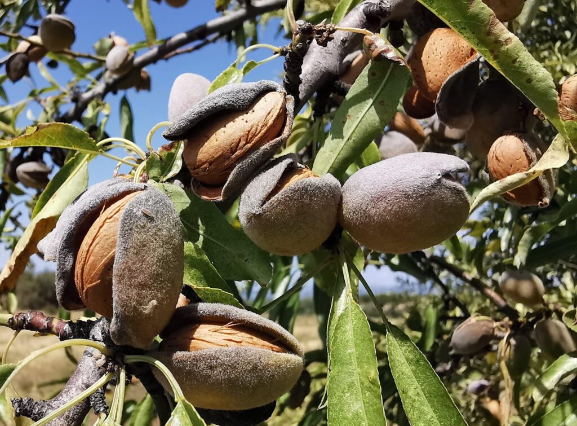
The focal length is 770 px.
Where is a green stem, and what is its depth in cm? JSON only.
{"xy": [295, 286], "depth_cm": 21.4}
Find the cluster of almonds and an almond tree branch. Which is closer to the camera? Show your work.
Cluster of almonds: pixel (300, 192), depth ≈ 18.5 cm
Almond tree branch: pixel (476, 285), depth ≈ 36.5 cm
Compare the depths: 18.5 < 36.5
Closer: cluster of almonds
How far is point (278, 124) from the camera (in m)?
0.199
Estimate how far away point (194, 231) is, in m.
0.216
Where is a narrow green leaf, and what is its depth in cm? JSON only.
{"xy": [362, 115], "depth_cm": 21.3}
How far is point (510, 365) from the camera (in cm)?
30.7
